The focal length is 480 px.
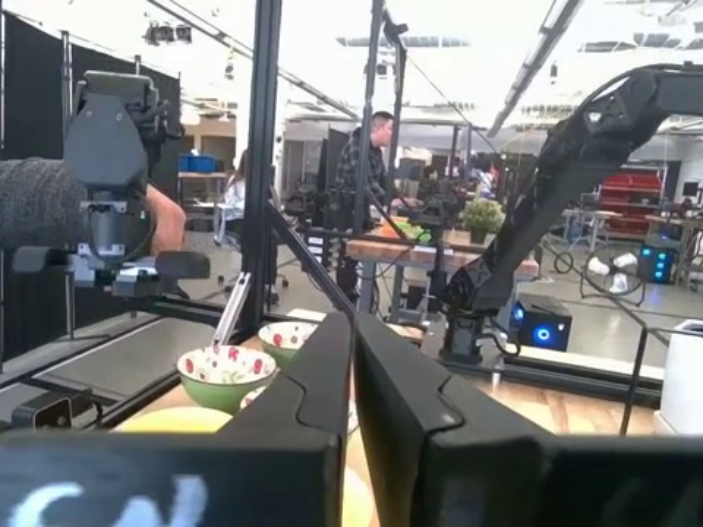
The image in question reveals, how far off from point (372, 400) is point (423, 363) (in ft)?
0.04

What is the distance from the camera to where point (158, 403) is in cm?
60.4

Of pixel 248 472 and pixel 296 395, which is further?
pixel 296 395

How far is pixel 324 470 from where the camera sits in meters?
0.04

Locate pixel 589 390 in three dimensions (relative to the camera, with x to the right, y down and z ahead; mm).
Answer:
(362, 194, 764)

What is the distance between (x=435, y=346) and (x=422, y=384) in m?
0.76

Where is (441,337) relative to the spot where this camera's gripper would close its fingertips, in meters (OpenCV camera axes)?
(0.154, 0.110, 0.738)

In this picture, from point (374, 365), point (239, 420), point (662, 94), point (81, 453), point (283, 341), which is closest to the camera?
point (81, 453)

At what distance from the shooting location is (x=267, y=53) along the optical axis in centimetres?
78.9

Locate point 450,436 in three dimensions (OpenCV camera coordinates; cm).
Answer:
(1.2, 2.1, 5.9)

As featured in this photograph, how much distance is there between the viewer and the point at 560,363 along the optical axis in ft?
2.73

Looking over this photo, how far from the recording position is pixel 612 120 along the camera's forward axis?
52.1 centimetres

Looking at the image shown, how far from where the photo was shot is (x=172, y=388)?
647 mm

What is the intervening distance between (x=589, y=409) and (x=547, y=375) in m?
0.08

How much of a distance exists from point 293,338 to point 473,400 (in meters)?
0.76

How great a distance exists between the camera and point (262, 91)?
80.4 cm

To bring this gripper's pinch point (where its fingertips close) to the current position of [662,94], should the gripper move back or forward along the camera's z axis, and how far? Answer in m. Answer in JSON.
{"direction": "forward", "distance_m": 0.373}

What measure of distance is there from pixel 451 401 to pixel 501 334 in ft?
2.46

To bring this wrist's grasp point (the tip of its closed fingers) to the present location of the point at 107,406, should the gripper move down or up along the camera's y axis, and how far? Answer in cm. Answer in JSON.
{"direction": "down", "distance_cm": 15.8}

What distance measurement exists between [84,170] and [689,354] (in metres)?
0.68

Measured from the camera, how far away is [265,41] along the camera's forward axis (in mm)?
784

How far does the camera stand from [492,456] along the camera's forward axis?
0.05m

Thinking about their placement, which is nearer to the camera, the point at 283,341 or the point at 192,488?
the point at 192,488

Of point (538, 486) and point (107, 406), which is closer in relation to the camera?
point (538, 486)

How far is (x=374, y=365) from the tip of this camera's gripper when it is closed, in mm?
25

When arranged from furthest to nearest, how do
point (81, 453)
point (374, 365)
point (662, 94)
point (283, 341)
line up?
point (283, 341)
point (662, 94)
point (374, 365)
point (81, 453)

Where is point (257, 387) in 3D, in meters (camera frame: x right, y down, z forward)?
(-0.120, 0.155, 0.593)
